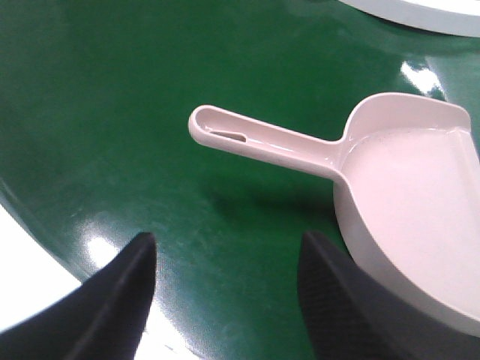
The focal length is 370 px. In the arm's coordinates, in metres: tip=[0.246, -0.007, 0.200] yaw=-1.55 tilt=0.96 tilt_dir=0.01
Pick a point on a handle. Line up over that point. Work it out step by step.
Handle: at (220, 129)
Where the gripper would land: (221, 340)
Gap right in the picture ~ -0.002 m
Gap up in the picture ~ 0.131 m
Picture right, in the arm's axes = (cos(yaw), sin(yaw)) = (cos(-1.55), sin(-1.55)) = (0.021, -1.000)
Picture up, in the arm's axes = (-sin(yaw), cos(yaw)) = (1.000, 0.021)
Move = gap right * picture right + gap up * picture up = -0.002 * (0.021, -1.000) + 0.131 * (1.000, 0.021) = (0.131, 0.005) m
Target = tip + move = (0.246, -0.007) + (0.131, 0.005) = (0.377, -0.002) m
Length of the move = sqrt(0.131**2 + 0.005**2) = 0.131 m
Lined up already (within 0.02 m)? 0.131 >= 0.02, so no
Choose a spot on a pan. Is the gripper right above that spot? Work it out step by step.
Pan: at (402, 166)
Where the gripper would land: (221, 340)
Gap right in the picture ~ 0.178 m
Gap up in the picture ~ 0.158 m
Picture right, in the arm's axes = (cos(yaw), sin(yaw)) = (cos(-1.55), sin(-1.55)) = (0.021, -1.000)
Picture up, in the arm's axes = (-sin(yaw), cos(yaw)) = (1.000, 0.021)
Move = gap right * picture right + gap up * picture up = 0.178 * (0.021, -1.000) + 0.158 * (1.000, 0.021) = (0.162, -0.175) m
Target = tip + move = (0.246, -0.007) + (0.162, -0.175) = (0.408, -0.182) m
Length of the move = sqrt(0.162**2 + (-0.175)**2) = 0.238 m
Lined up (within 0.02 m)? 0.238 >= 0.02, so no
